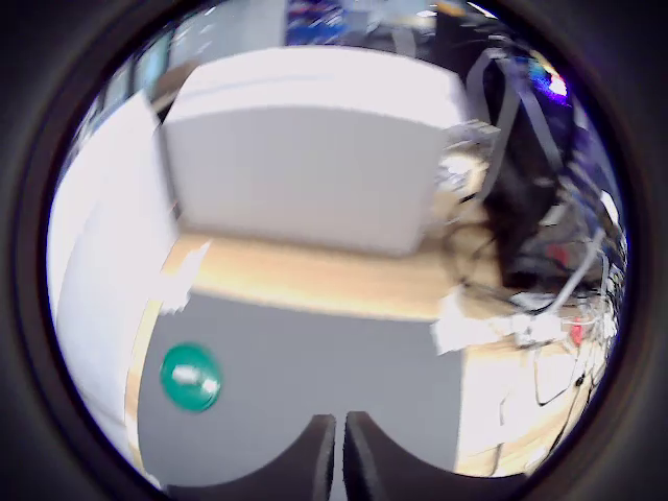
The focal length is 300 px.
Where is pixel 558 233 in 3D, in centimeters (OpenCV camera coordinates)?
(30.2, -3.5, 26.9)

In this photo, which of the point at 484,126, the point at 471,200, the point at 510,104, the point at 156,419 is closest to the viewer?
the point at 156,419

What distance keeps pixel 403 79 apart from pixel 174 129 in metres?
0.268

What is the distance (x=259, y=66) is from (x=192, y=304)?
0.998ft

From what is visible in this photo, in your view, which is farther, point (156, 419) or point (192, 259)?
point (192, 259)

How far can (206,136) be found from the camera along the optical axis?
27.4cm

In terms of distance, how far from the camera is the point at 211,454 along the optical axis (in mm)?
199

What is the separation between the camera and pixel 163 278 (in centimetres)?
35.1

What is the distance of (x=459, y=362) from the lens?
0.293 meters

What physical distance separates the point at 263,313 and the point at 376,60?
0.320 m

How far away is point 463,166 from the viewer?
557 millimetres

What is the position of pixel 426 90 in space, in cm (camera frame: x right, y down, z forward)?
(9.1, -17.2, 23.4)

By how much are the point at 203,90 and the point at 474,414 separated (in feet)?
1.616

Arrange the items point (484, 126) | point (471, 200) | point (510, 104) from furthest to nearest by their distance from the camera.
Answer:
point (471, 200) → point (484, 126) → point (510, 104)

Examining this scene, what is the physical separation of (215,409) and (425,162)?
34.2cm

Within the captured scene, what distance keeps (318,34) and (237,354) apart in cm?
230.7

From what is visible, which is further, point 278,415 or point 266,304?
point 266,304

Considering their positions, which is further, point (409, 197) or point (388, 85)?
point (409, 197)

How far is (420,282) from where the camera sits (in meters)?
0.368

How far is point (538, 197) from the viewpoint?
259 millimetres

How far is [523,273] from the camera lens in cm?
34.3

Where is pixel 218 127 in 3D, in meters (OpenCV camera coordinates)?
(-0.130, -0.144, 0.265)

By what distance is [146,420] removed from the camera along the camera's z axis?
20.1cm
